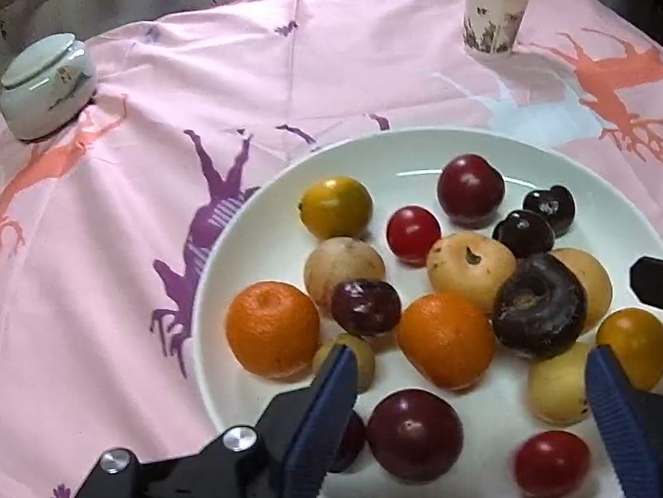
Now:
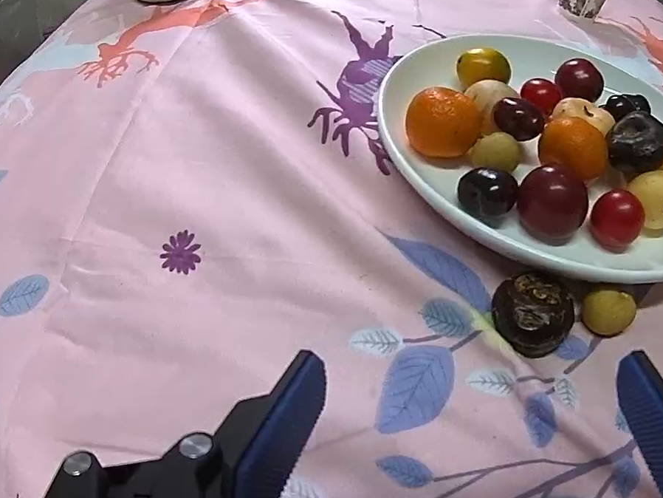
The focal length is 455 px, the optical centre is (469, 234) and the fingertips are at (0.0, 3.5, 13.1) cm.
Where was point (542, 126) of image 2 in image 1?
[396, 315]
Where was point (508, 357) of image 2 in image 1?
out of view
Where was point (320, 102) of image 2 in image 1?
[155, 299]
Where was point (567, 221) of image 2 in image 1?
[431, 468]
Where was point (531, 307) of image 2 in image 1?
out of view
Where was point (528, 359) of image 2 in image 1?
out of view
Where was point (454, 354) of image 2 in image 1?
out of view
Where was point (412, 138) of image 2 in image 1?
[237, 355]
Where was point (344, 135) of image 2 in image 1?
[178, 349]
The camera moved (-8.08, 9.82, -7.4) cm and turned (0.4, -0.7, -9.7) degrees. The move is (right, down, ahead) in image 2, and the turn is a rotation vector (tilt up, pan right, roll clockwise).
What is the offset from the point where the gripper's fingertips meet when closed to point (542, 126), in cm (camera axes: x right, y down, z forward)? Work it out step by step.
Match in image 1: (396, 315)
Lens distortion: small
Corrected for the turn = (396, 315) rotated by (-0.4, 0.7, 9.7) degrees = (389, 305)
Disparity in y = 305 - 126 = 179 px
Pixels from centre = 305 - 234 = 71 px
Depth = (focal length * move down - pixels from centre * move ahead) / disparity = (455 * 9.82 - 71 * (-7.4)) / 179 = (4468.1 - (-525.4)) / 179 = 4993.5 / 179 = 27.9 cm
Right of the camera ≈ 4.6 cm
Down from the camera ≈ -6.8 cm
Offset = (right, down, depth) - fingertips = (4.6, -6.8, 27.9) - (0.0, 3.5, 13.1) = (4.6, -10.3, 14.8) cm
Would the fingertips close on that exact spot? no
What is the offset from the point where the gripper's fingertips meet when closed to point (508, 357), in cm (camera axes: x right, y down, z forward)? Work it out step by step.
Match in image 1: out of view, so can't triangulate
Estimated depth ≈ 19.8 cm
Right of the camera = (x - centre x) * depth / focal length = (508 - 469) * 19.8 / 455 = 1.7 cm
Down from the camera = (y - centre y) * depth / focal length = (357 - 234) * 19.8 / 455 = 5.4 cm
Offset = (right, down, depth) - fingertips = (1.7, 5.4, 19.8) - (0.0, 3.5, 13.1) = (1.7, 1.9, 6.7) cm
Would the fingertips close on that exact spot? no
